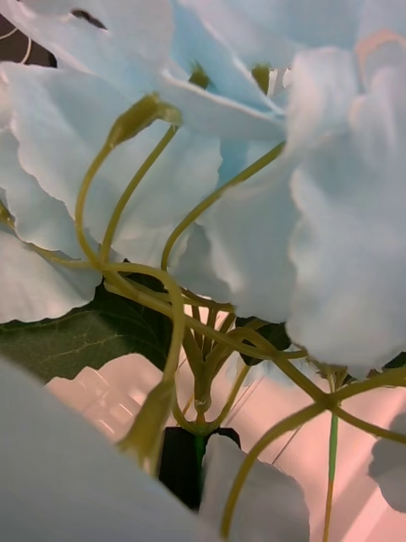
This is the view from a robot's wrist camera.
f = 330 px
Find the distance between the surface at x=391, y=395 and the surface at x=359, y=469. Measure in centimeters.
About 6.4 centimeters
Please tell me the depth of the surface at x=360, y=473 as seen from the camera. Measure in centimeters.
About 25.5 centimeters
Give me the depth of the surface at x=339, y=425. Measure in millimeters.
About 268 millimeters
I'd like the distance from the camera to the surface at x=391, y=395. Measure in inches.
About 10.6 inches
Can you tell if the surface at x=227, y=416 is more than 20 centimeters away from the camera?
Yes
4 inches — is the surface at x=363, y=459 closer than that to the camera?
No
